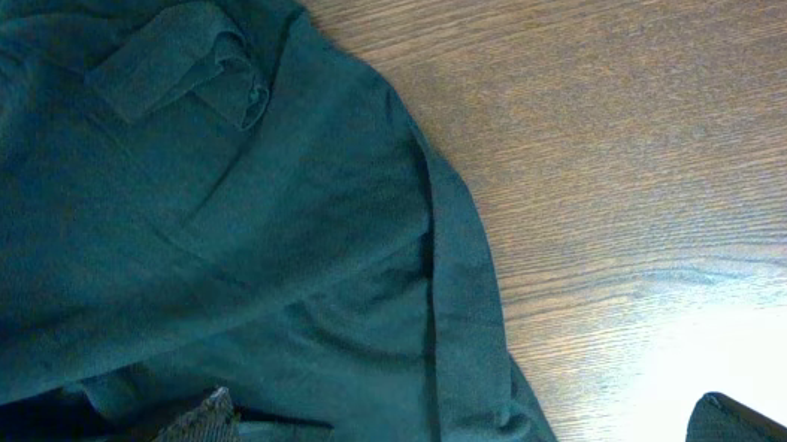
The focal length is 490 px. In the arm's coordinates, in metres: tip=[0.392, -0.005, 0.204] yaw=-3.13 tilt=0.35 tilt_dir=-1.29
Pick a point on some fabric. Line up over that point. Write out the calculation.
Fabric: pixel (238, 247)
Going straight down, the gripper lands at: (496, 262)
Offset right in the picture: about -0.171 m
Offset up in the picture: about 0.008 m
Picture right, in the arm's axes = (cos(yaw), sin(yaw)) = (cos(-3.13), sin(-3.13)) = (-1.000, -0.012)
Picture up, in the arm's axes = (-sin(yaw), cos(yaw)) = (0.012, -1.000)
Move = offset right * picture right + offset up * picture up = -0.171 * (-1.000, -0.012) + 0.008 * (0.012, -1.000) = (0.171, -0.006) m
Goal = tip + move = (0.392, -0.005) + (0.171, -0.006) = (0.563, -0.011) m
Length of the move = sqrt(0.171^2 + (-0.006)^2) = 0.171 m
Lined up to begin with (within 0.02 m)? 0.171 >= 0.02, so no
